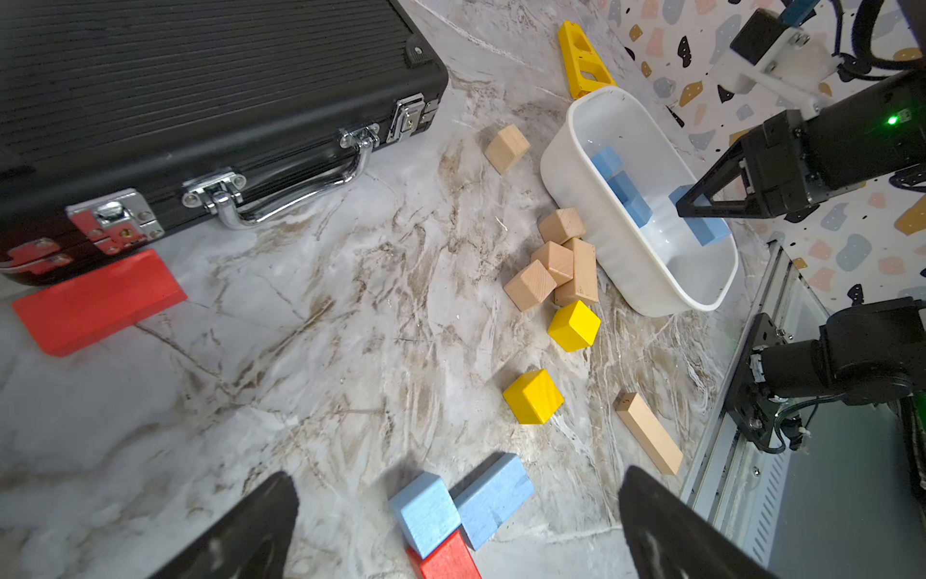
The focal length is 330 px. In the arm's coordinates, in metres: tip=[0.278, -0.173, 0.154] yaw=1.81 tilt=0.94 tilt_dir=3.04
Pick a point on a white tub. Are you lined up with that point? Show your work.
White tub: at (670, 276)
Where the gripper would land, going straight down: (369, 464)
Error right in the image ≈ 0.252 m
Error up in the image ≈ 0.147 m
Image right, in the arm's axes = (cos(yaw), sin(yaw)) = (cos(1.81), sin(1.81)) = (-0.237, 0.972)
Image up, in the arm's axes = (-sin(yaw), cos(yaw)) = (-0.972, -0.237)
Move = error right · image right + error up · image up = 0.252 · (-0.237, 0.972) + 0.147 · (-0.972, -0.237) = (-0.203, 0.210) m
New position = tip + move = (0.278, -0.173) + (-0.203, 0.210) = (0.075, 0.037) m
Length of the move = √((-0.203)² + 0.210²) = 0.292 m
Lined up (within 0.02 m)? 0.292 ≥ 0.02, so no
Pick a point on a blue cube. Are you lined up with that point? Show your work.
Blue cube: at (422, 503)
Where the gripper would land, going straight down: (369, 464)
Error right in the image ≈ 0.028 m
Error up in the image ≈ -0.019 m
Image right, in the arm's axes = (cos(yaw), sin(yaw)) = (cos(1.81), sin(1.81)) = (-0.237, 0.972)
Image up, in the arm's axes = (-sin(yaw), cos(yaw)) = (-0.972, -0.237)
Move = error right · image right + error up · image up = 0.028 · (-0.237, 0.972) + (-0.019) · (-0.972, -0.237) = (0.012, 0.032) m
New position = tip + move = (0.278, -0.173) + (0.012, 0.032) = (0.290, -0.141) m
Length of the move = √(0.012² + 0.032²) = 0.034 m
Lined up (within 0.02 m)? 0.034 ≥ 0.02, so no
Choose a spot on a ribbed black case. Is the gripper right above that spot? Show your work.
Ribbed black case: at (149, 93)
Where the gripper would land, going straight down: (369, 464)
Error right in the image ≈ -0.142 m
Error up in the image ≈ 0.168 m
Image right, in the arm's axes = (cos(yaw), sin(yaw)) = (cos(1.81), sin(1.81)) = (-0.237, 0.972)
Image up, in the arm's axes = (-sin(yaw), cos(yaw)) = (-0.972, -0.237)
Move = error right · image right + error up · image up = -0.142 · (-0.237, 0.972) + 0.168 · (-0.972, -0.237) = (-0.130, -0.178) m
New position = tip + move = (0.278, -0.173) + (-0.130, -0.178) = (0.148, -0.351) m
Length of the move = √((-0.130)² + (-0.178)²) = 0.220 m
Lined up (within 0.02 m)? 0.220 ≥ 0.02, so no
